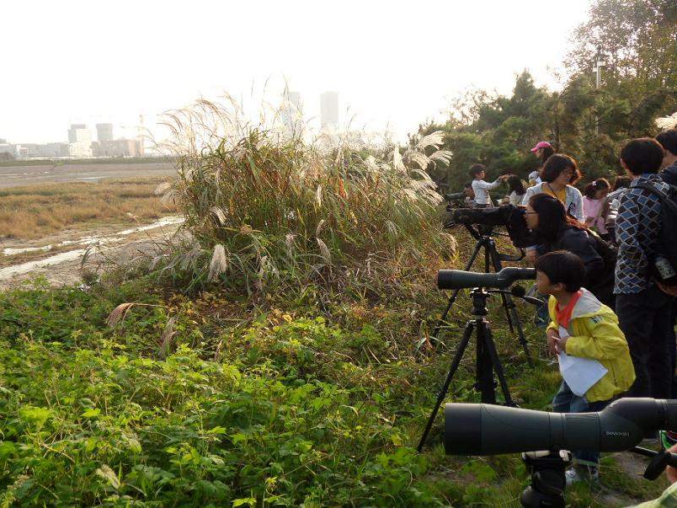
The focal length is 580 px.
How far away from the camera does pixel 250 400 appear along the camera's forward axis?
122 inches

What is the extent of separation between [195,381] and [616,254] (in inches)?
103

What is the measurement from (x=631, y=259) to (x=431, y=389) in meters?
1.55

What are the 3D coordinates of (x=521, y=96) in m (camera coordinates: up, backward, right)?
(3.26, -12.03, 3.79)

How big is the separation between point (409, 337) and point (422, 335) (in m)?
0.11

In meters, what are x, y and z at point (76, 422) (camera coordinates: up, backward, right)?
(-0.84, -2.92, -1.32)

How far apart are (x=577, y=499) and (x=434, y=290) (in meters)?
3.06

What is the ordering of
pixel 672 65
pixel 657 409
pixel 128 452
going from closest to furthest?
pixel 657 409 < pixel 128 452 < pixel 672 65

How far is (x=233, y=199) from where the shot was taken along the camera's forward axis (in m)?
5.93

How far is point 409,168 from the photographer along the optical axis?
769cm

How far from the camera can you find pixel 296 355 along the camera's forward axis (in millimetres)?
4125

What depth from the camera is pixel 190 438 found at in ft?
8.88

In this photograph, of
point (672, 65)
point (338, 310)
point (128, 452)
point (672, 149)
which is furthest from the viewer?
point (672, 65)

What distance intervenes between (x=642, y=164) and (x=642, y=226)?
0.35m

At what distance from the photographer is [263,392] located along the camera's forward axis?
3.23 m

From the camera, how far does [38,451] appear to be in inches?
95.3

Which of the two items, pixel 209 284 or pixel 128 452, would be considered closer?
pixel 128 452

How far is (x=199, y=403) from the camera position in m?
3.10

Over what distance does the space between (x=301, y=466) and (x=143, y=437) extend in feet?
2.54

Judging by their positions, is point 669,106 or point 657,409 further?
point 669,106

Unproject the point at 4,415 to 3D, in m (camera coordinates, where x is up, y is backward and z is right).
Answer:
(-0.81, -2.92, -1.68)

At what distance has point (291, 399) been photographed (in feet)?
10.7

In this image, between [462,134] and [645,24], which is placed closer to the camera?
[462,134]
